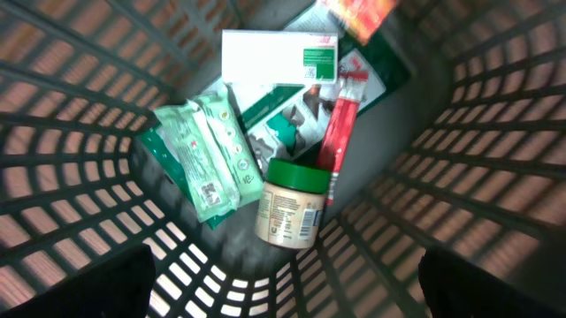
| the green lid lateral offset from jaws (millimetres; count right as positive) | 17 |
| the barcode at pixel (x=309, y=215) distance (gripper tips) (millimetres) | 191 |
| fingertip advance needed to reach the green lid (millimetres) | 170 |
